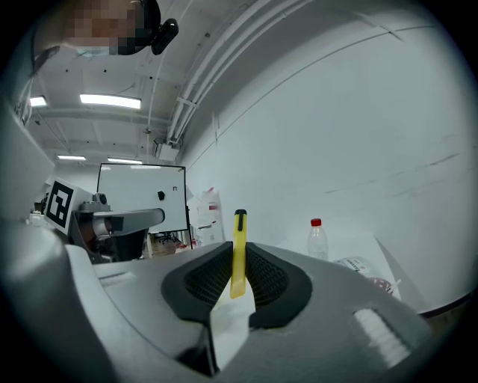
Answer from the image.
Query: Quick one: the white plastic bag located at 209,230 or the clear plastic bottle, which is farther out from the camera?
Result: The farther one is the white plastic bag.
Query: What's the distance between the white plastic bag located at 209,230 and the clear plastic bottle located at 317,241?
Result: It's about 49.1 inches.
